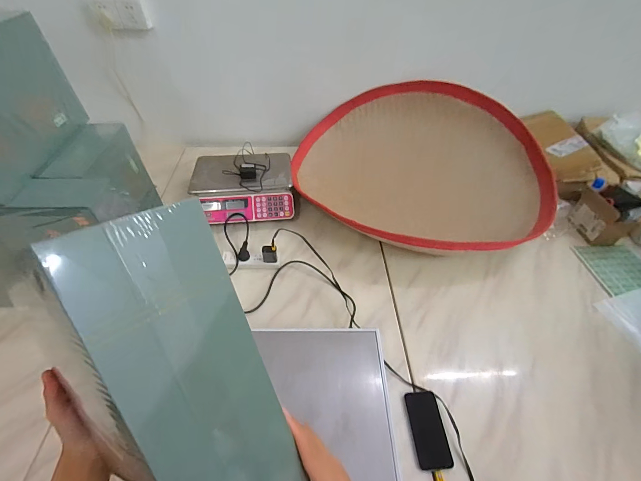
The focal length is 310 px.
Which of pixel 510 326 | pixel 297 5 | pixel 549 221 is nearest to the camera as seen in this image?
pixel 510 326

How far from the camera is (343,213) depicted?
43.86 inches

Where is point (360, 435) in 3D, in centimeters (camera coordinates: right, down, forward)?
(7.0, 33.8, 52.9)

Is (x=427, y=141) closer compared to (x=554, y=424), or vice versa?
(x=554, y=424)

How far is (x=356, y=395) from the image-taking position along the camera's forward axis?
1.878 feet

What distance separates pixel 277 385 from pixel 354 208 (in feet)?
2.387

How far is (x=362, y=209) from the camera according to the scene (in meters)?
1.145

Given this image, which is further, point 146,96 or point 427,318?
point 146,96

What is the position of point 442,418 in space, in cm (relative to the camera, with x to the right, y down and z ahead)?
(26.2, 38.4, 65.8)

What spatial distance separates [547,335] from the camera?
79.2cm

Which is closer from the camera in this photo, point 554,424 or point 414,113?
point 554,424

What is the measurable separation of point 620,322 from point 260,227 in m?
1.061

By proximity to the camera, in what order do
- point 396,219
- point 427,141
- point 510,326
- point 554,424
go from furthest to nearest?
point 427,141
point 396,219
point 510,326
point 554,424

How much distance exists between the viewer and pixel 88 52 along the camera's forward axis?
1.124 m

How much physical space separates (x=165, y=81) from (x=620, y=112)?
183.0 centimetres

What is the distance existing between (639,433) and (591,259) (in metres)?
0.509

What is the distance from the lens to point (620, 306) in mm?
842

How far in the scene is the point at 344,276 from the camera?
90.0 centimetres

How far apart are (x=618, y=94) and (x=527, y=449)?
1349mm

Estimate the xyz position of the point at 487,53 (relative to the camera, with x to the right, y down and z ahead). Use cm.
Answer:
(88.9, -99.2, 162.4)

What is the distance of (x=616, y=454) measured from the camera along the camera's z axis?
0.626 m

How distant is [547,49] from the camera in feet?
4.675

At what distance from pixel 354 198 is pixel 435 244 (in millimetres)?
435
